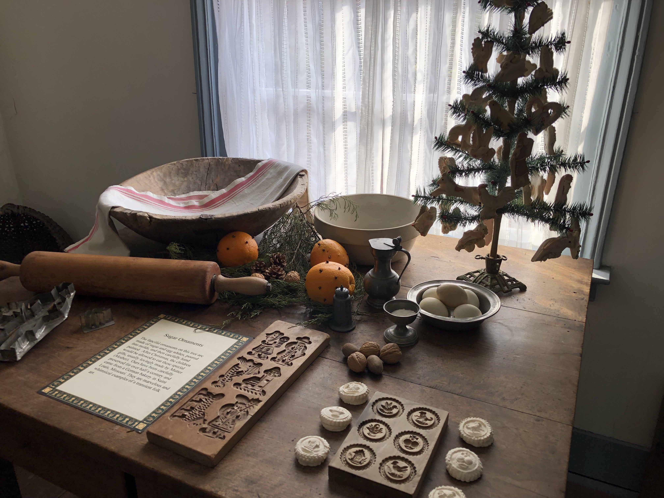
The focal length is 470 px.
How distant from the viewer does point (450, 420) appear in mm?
684

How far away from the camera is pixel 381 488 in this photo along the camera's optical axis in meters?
0.55

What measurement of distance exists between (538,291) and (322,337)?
54cm

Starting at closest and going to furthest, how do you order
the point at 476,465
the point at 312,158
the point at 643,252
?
the point at 476,465 → the point at 643,252 → the point at 312,158

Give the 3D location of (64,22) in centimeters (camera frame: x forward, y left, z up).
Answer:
(198, 112, 95)

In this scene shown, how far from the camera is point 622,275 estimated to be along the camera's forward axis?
138 centimetres

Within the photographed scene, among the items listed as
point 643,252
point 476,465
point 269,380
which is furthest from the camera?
point 643,252

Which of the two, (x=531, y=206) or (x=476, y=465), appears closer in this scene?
(x=476, y=465)

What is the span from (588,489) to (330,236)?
127cm

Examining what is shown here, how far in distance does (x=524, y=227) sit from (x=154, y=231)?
105 centimetres

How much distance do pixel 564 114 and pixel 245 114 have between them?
1.06 meters

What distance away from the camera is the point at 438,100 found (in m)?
1.42

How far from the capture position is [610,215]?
4.38 feet

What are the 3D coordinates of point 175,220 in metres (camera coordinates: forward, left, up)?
(1.03, 0.34, 0.06)

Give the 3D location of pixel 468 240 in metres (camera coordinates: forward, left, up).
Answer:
(1.05, -0.30, 0.02)

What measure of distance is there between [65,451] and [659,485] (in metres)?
1.55

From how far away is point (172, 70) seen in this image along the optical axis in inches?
71.9

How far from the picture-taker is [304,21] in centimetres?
153

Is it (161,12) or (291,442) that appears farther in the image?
(161,12)

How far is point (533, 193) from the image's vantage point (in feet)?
3.30

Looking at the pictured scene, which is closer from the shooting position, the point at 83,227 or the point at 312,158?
the point at 312,158

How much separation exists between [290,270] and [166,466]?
1.94ft

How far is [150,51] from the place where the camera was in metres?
1.84
